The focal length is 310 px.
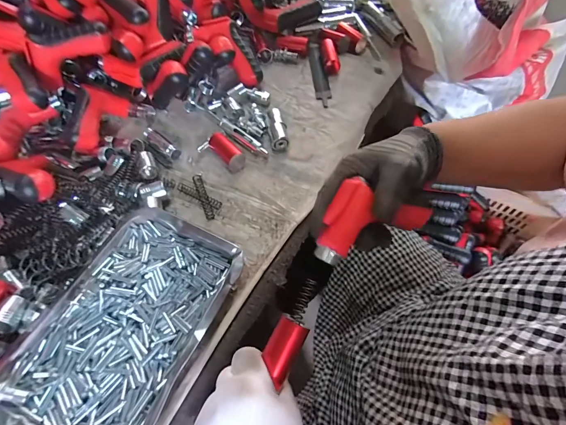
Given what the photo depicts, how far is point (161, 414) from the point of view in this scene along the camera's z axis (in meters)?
0.31

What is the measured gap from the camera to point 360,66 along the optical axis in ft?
1.94

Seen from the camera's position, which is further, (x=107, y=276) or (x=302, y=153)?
(x=302, y=153)

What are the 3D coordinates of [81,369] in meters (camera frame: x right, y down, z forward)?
(-0.211, 0.164, 0.327)

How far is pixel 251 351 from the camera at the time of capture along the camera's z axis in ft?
0.90

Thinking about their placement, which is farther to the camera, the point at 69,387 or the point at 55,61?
the point at 55,61

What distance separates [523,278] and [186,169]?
432mm

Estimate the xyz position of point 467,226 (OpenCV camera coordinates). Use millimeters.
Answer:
(510, 37, 847)

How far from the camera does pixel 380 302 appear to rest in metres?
0.51

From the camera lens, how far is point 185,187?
0.46 metres

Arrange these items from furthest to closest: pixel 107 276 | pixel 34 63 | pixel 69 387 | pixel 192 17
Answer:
pixel 192 17
pixel 34 63
pixel 107 276
pixel 69 387

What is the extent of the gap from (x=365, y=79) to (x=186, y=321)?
19.72 inches

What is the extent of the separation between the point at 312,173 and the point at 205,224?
0.570 feet

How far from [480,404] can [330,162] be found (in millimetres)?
353

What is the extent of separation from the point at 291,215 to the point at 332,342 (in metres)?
0.30

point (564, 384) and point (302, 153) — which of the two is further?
point (302, 153)

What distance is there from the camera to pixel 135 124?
0.54 metres

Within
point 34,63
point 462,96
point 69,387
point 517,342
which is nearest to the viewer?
point 517,342

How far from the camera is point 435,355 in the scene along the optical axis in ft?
0.82

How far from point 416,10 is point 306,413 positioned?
653 mm

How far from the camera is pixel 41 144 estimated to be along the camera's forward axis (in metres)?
0.51

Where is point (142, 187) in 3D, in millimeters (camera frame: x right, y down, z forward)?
(-199, -35, 445)

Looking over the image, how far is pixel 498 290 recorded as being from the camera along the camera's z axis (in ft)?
0.78
